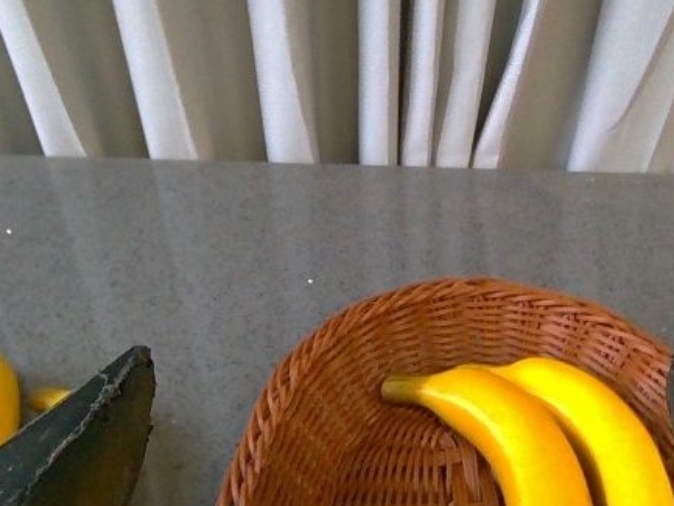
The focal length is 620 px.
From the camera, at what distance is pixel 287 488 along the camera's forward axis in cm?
30.7

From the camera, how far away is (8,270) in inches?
21.02

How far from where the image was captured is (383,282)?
506 millimetres

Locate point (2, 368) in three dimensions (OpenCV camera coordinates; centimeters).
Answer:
(-20.8, 7.1, 39.3)

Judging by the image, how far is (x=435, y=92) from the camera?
0.61m

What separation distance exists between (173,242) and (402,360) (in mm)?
270

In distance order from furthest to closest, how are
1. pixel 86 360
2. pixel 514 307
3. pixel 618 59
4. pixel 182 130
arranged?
1. pixel 182 130
2. pixel 618 59
3. pixel 86 360
4. pixel 514 307

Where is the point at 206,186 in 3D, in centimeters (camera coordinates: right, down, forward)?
(-13.6, -7.0, 65.0)

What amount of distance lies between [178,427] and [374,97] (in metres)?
0.38

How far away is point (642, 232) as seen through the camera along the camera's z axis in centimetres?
55.4

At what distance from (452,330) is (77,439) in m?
0.33

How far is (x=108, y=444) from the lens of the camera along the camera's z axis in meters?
0.09

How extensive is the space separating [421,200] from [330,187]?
9.5cm

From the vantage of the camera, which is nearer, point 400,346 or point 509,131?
point 400,346

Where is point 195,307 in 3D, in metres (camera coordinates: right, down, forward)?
(-0.109, 0.042, 0.487)

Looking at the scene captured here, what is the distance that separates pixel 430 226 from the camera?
574mm

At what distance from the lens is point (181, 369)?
43.2cm

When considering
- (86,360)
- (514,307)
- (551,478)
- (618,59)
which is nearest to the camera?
(551,478)

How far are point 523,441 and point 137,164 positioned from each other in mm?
538

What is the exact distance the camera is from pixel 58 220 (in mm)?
600

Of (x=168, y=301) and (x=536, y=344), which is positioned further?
(x=168, y=301)

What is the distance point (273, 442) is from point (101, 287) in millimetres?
267

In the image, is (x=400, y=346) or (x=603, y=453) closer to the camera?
(x=603, y=453)
